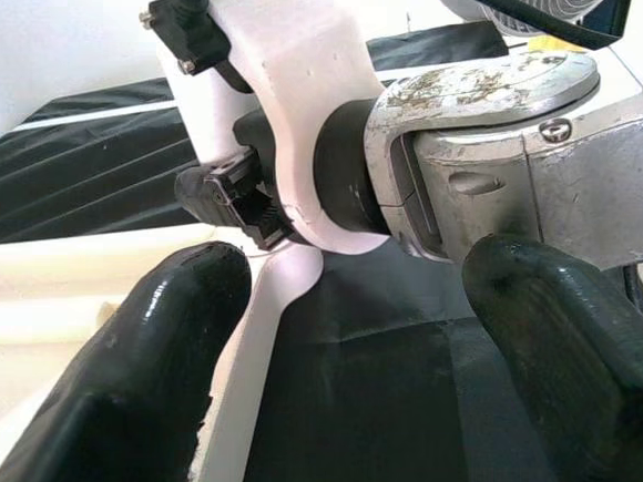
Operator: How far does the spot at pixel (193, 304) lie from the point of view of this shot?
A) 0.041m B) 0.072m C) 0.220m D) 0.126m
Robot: B)
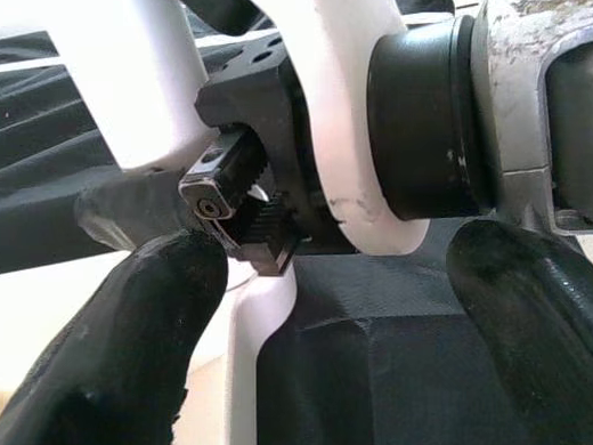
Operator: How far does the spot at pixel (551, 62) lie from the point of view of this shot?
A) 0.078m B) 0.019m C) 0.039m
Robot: A)
